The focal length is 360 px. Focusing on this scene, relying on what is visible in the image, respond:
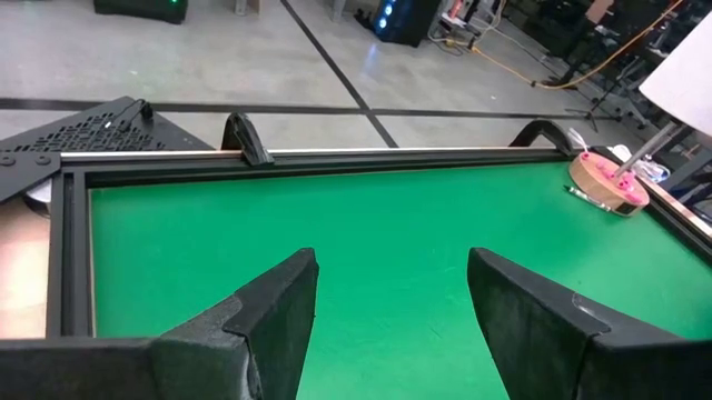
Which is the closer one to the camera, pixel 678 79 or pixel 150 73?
pixel 678 79

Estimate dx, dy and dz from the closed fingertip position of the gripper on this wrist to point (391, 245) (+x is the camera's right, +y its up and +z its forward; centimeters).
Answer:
(1.9, -2.0, 22.0)

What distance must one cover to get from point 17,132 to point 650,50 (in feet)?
9.698

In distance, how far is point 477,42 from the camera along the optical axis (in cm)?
242.3

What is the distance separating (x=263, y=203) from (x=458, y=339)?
19.3cm

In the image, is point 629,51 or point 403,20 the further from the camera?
point 629,51

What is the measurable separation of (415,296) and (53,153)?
0.276 meters

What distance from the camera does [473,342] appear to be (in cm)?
28.9

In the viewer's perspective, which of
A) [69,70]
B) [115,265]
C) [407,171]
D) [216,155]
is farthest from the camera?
[69,70]

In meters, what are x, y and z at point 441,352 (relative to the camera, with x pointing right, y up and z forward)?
(0.062, -0.114, 0.271)

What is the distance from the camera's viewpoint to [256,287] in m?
0.078

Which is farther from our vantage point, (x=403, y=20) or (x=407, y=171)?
(x=403, y=20)

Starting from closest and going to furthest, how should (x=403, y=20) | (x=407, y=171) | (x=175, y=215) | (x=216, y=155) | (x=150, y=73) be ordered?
(x=175, y=215)
(x=216, y=155)
(x=407, y=171)
(x=150, y=73)
(x=403, y=20)

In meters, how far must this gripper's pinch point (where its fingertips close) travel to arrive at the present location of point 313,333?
0.155

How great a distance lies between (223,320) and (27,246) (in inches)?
8.45

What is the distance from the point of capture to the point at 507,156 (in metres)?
0.526

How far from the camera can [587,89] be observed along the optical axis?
104.31 inches

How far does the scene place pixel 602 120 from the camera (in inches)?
100.98

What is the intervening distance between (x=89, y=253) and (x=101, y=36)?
118.7 centimetres

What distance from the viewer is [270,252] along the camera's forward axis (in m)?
0.270

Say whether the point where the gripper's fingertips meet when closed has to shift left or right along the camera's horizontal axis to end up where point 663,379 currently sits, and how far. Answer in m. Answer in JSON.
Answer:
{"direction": "right", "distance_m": 0.028}

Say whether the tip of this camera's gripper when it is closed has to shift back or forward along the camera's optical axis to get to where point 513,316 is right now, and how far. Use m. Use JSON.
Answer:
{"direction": "back", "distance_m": 0.029}

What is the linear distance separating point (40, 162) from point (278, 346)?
241 mm

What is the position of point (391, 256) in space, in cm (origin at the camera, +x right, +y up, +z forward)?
(2.8, -4.8, 32.0)

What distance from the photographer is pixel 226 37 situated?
134.9cm

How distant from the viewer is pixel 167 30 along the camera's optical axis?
1230 mm

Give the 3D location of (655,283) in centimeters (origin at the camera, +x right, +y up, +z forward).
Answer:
(38.6, -10.6, 46.4)
